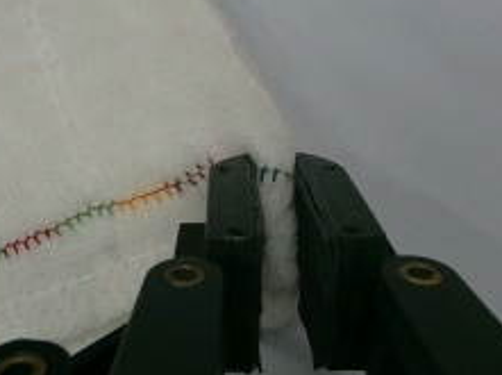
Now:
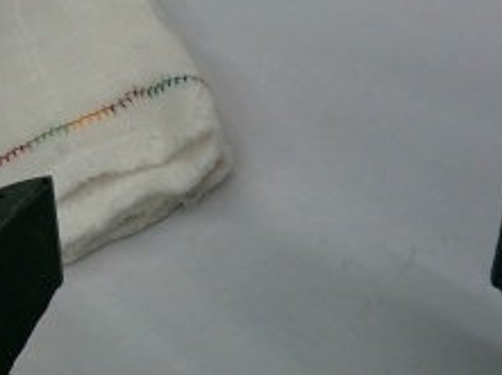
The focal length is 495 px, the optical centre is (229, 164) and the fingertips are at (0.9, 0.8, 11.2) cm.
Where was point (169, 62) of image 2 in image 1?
[258, 128]
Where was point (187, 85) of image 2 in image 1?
[286, 169]
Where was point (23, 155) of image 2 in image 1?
[51, 244]
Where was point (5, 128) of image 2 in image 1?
[22, 195]
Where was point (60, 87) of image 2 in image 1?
[99, 142]
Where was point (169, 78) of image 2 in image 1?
[259, 153]
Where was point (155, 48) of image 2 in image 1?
[237, 103]
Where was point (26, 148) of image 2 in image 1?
[53, 233]
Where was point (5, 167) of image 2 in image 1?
[24, 258]
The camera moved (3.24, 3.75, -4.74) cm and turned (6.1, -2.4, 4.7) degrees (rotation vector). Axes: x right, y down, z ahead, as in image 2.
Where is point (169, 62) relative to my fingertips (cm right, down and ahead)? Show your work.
In image 1: (258, 128)
Lens distortion: small
With the camera's turn undone = (258, 128) rotated by (-6.1, 2.4, -4.7) degrees = (278, 178)
Disparity in y = 178 − 62 = 116 px
Pixels from centre = 178 − 164 = 14 px
Depth = (focal length × move down − pixels from centre × move ahead) / disparity = (495 × 3.75 − 14 × (-4.74)) / 116 = (1856.25 − (-66.36)) / 116 = 1922.61 / 116 = 16.6 cm
Right of the camera = (x − centre x) × depth / focal length = (169 − 229) × 16.6 / 495 = -2.0 cm
Down from the camera = (y − centre y) × depth / focal length = (62 − 164) × 16.6 / 495 = -3.4 cm
From the fingertips = (right, down, depth) − fingertips = (-2.0, -3.4, 16.6) − (0.9, 0.8, 11.2) = (-2.9, -4.2, 5.4) cm
If I closed now, would that point be between the fingertips? no
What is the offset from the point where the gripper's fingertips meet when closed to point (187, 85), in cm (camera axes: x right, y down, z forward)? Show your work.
In image 1: (286, 169)
Lens distortion: small
With the camera's turn undone = (286, 169) rotated by (-6.1, 2.4, -4.7) degrees = (310, 216)
Disparity in y = 216 − 85 = 131 px
Pixels from centre = 216 − 164 = 52 px
Depth = (focal length × move down − pixels from centre × move ahead) / disparity = (495 × 3.75 − 52 × (-4.74)) / 131 = (1856.25 − (-246.48)) / 131 = 2102.73 / 131 = 16.1 cm
Right of the camera = (x − centre x) × depth / focal length = (187 − 229) × 16.1 / 495 = -1.4 cm
Down from the camera = (y − centre y) × depth / focal length = (85 − 164) × 16.1 / 495 = -2.6 cm
From the fingertips = (right, down, depth) − fingertips = (-1.4, -2.6, 16.1) − (0.9, 0.8, 11.2) = (-2.3, -3.4, 4.9) cm
If I closed now, would that point be between the fingertips? no
